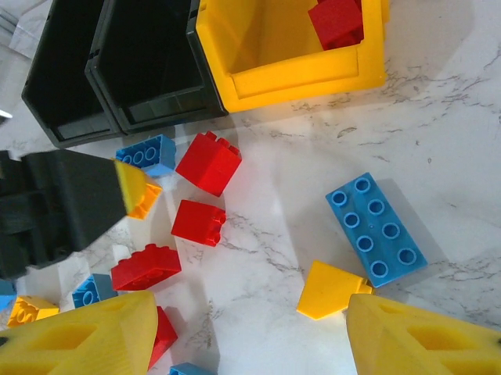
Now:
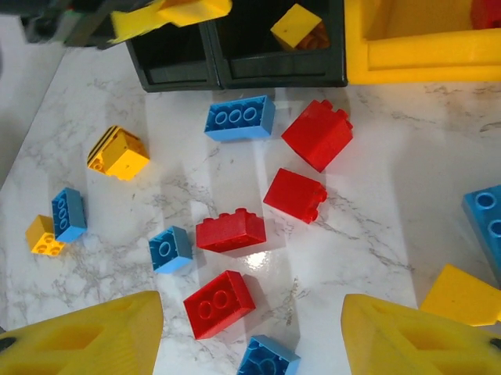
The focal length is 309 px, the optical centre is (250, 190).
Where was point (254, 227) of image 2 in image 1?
[166, 259]
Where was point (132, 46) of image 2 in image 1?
[34, 107]
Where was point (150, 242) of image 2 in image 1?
[74, 295]
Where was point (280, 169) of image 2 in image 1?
[182, 201]
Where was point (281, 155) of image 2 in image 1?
[186, 187]
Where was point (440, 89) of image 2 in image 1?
[303, 106]
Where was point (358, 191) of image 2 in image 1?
[252, 207]
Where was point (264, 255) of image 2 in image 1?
[181, 284]
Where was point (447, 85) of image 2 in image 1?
[307, 101]
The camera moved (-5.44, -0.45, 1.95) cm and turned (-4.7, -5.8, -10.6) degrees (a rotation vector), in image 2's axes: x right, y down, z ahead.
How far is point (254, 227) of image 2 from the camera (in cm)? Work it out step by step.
Match in image 1: (166, 259)
Lens distortion: small
With the camera's turn undone = (166, 259) rotated by (4.7, 5.8, 10.6) degrees = (191, 219)
Parallax in x = 191 - 254 = -63 px
Pixels from centre = 191 - 250 = -59 px
Depth = (focal length * move right - pixels from centre * move ahead) / parallax = (309 * (-5.44) - (-59) * 1.95) / (-63) = (-1680.96 - (-115.05)) / (-63) = -1565.91 / (-63) = 24.9 cm
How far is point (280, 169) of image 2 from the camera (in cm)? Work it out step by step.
Match in image 1: (182, 201)
Lens distortion: small
With the camera's turn undone = (182, 201) rotated by (4.7, 5.8, 10.6) degrees = (215, 166)
Parallax in x = 215 - 280 = -65 px
Pixels from centre = 215 - 250 = -35 px
Depth = (focal length * move right - pixels from centre * move ahead) / parallax = (309 * (-5.44) - (-35) * 1.95) / (-65) = (-1680.96 - (-68.25)) / (-65) = -1612.71 / (-65) = 24.8 cm
